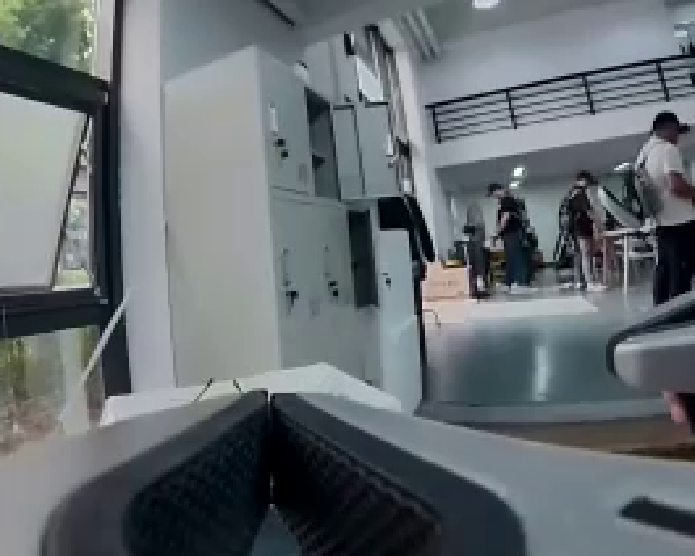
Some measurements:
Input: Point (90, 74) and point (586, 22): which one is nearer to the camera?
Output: point (90, 74)
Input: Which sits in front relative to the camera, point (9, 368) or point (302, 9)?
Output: point (9, 368)
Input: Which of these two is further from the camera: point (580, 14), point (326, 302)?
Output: point (580, 14)
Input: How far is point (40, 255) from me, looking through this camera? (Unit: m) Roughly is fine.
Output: 1.3
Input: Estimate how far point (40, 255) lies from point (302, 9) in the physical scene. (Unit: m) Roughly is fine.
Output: 2.1
